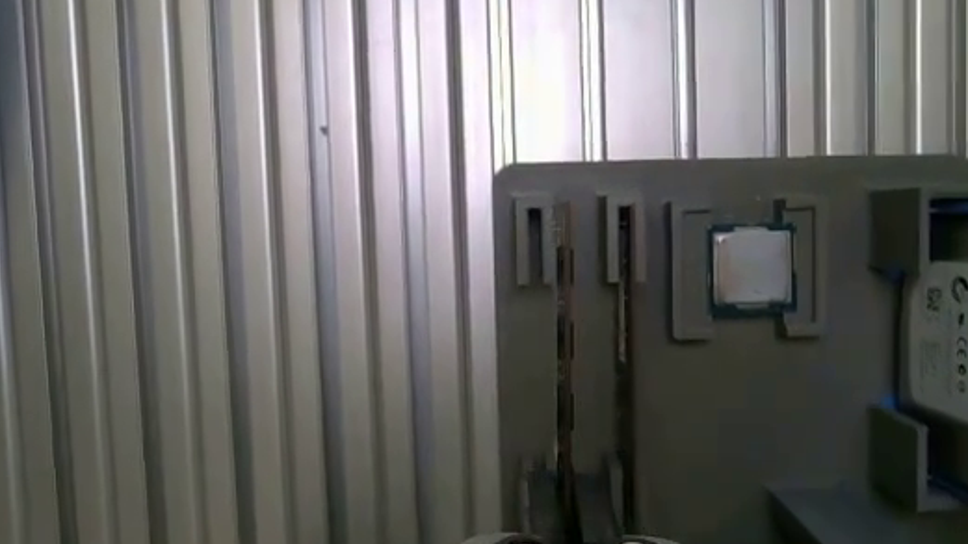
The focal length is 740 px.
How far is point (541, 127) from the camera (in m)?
0.313
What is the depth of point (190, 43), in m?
0.310
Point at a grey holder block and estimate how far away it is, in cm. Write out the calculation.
Pixel: (900, 474)
Endpoints: (878, 406), (922, 512)
Span in pixels = sqrt((922 - 878)^2 + (512 - 406)^2) = 115 px
True span ≈ 4.5 cm
Distance = focal length * true span / span in pixels = 740 * 4.5 / 115 = 29.0 cm
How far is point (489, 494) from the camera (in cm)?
32.1
